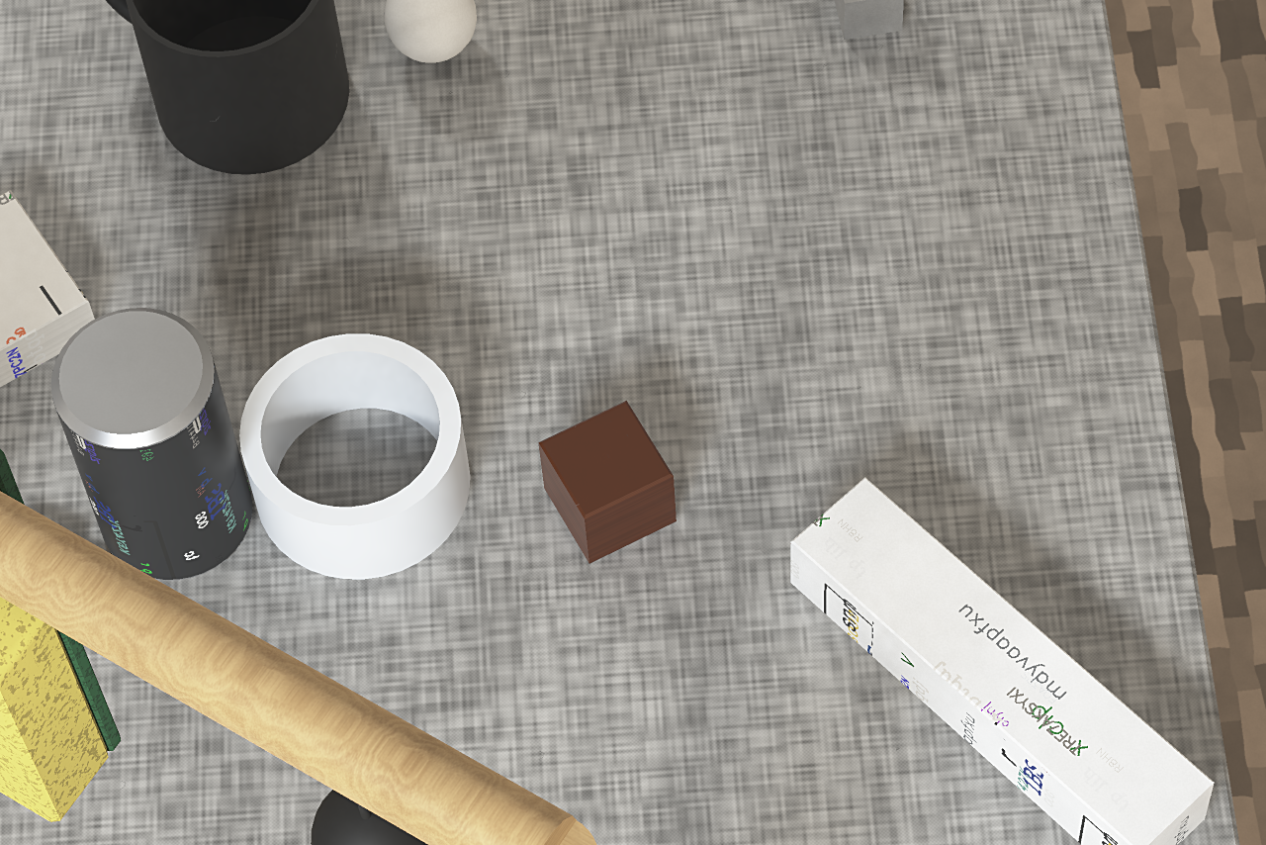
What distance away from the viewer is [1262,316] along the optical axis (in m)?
2.536

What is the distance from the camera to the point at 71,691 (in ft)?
3.525

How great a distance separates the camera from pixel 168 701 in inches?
56.82

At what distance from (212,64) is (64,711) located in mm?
493

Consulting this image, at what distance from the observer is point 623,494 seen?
4.711 ft

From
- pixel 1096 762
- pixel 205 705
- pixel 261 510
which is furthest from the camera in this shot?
pixel 261 510

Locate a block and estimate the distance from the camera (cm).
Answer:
[607, 481], 143.9 cm

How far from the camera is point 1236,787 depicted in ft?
7.706

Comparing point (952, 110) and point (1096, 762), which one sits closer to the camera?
point (1096, 762)

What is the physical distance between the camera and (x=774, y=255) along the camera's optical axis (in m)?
1.542

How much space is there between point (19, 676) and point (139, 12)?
1.877 feet

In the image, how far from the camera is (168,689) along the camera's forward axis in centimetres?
100.2

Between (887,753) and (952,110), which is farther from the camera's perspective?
(952,110)

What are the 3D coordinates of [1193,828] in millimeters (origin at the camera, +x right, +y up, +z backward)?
(227, -164, -1393)

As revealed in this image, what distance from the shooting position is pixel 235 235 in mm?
1560

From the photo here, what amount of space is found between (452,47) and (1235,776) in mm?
1006

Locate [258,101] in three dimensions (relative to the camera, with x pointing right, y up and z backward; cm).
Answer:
(-16.7, 14.3, -153.0)

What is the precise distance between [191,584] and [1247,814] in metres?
1.077
